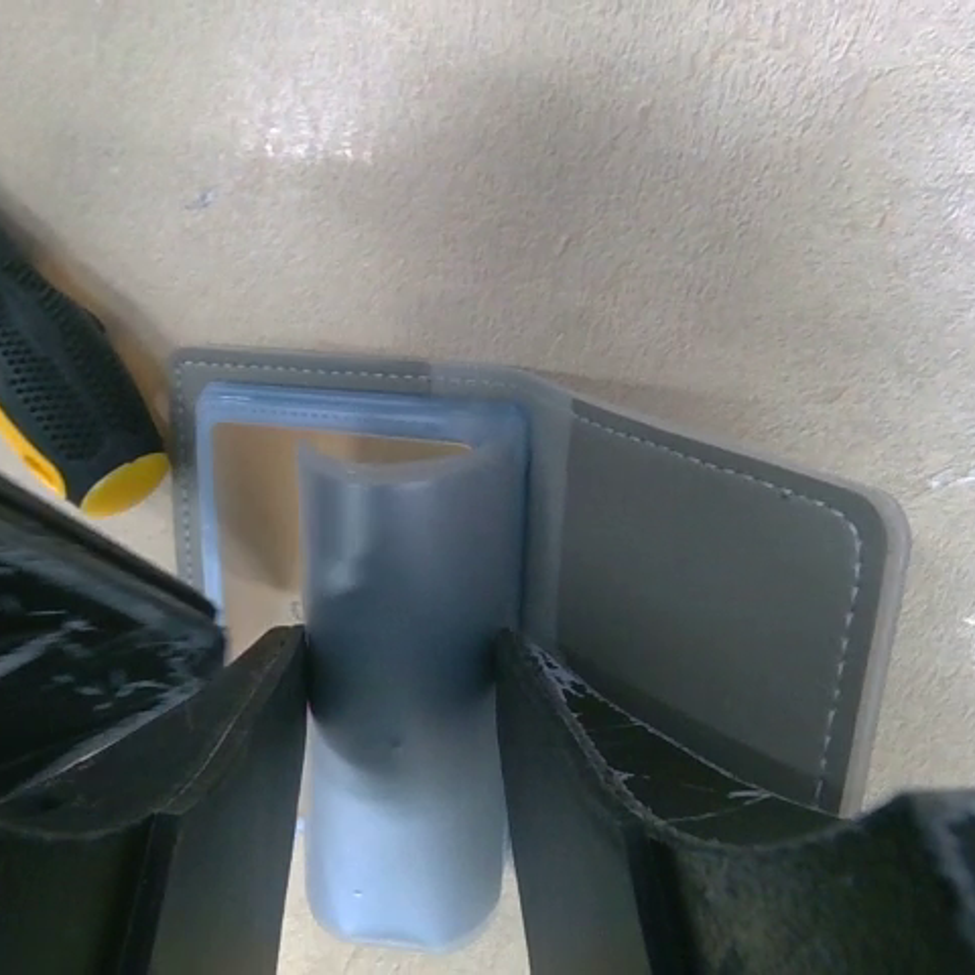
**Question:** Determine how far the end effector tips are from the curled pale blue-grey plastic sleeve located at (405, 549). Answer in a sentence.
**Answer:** The curled pale blue-grey plastic sleeve located at (405, 549) sits 27 mm from the gripper's fingertips.

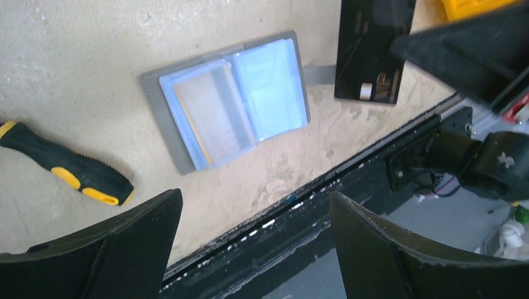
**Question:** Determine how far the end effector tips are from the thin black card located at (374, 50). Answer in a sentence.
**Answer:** The thin black card located at (374, 50) sits 153 mm from the gripper's fingertips.

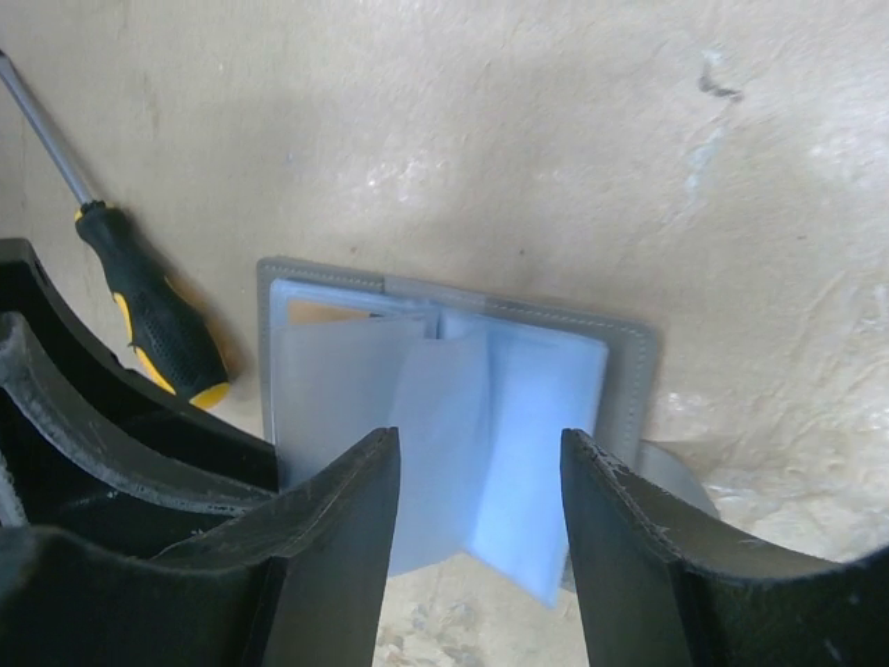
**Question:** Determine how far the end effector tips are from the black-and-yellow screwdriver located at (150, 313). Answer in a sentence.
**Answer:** The black-and-yellow screwdriver located at (150, 313) sits 176 mm from the gripper's fingertips.

